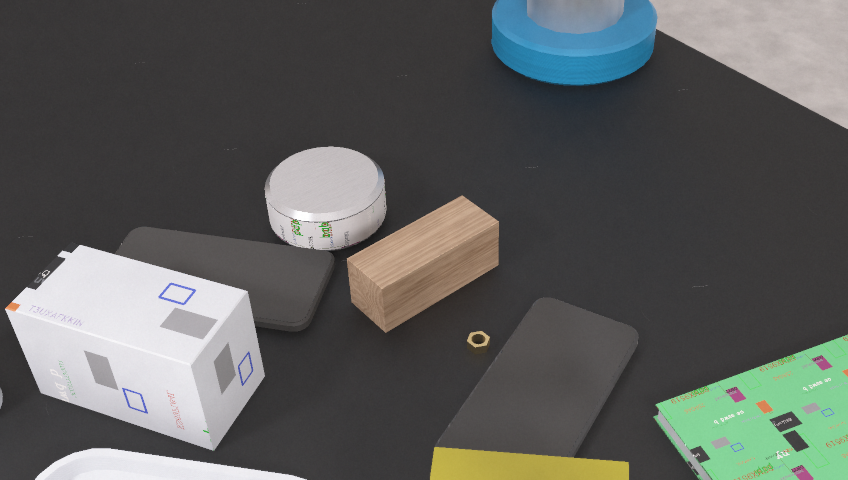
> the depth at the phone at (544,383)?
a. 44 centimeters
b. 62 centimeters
b. 62 centimeters
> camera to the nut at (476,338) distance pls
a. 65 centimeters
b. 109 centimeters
a. 65 centimeters
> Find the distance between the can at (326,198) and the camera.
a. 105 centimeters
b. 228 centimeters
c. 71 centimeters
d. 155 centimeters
c. 71 centimeters
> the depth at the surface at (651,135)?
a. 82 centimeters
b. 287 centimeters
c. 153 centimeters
a. 82 centimeters
